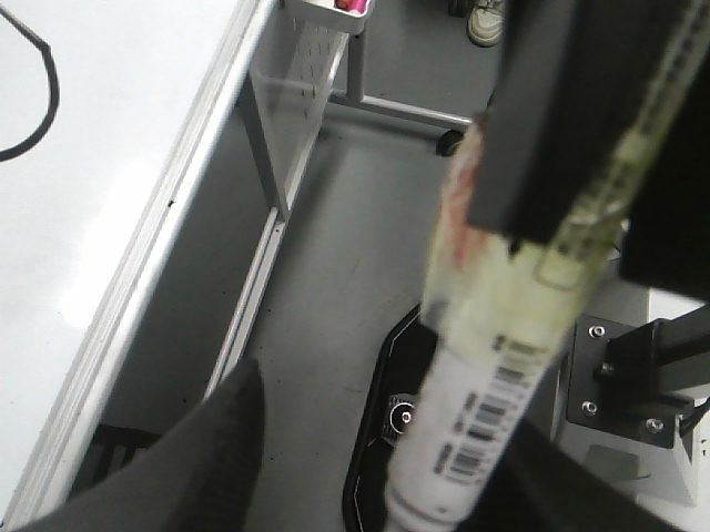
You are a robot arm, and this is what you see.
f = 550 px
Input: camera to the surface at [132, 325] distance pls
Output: 0.254 m
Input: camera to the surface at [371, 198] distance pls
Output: 1.263 m
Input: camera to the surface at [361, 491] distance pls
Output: 0.965 m
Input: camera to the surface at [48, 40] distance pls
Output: 0.253 m
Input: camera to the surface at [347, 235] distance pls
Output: 1.224 m
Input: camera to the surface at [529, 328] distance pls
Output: 0.063 m
